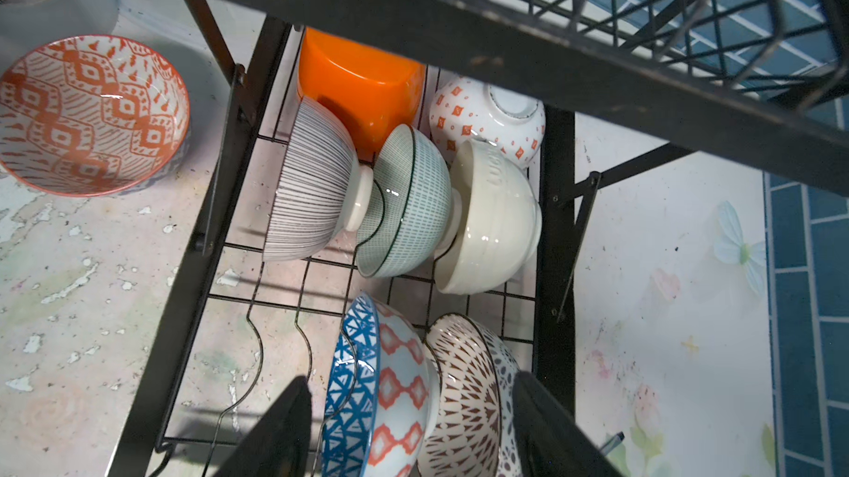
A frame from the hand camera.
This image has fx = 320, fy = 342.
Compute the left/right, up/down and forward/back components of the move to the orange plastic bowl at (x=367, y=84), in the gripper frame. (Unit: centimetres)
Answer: 2.6 centimetres to the left, 6.1 centimetres up, 17.6 centimetres forward
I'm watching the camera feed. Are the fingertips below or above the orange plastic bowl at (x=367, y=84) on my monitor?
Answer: Below
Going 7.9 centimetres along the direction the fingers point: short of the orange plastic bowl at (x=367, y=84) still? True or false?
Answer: True
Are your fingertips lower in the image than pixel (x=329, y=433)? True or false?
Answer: False
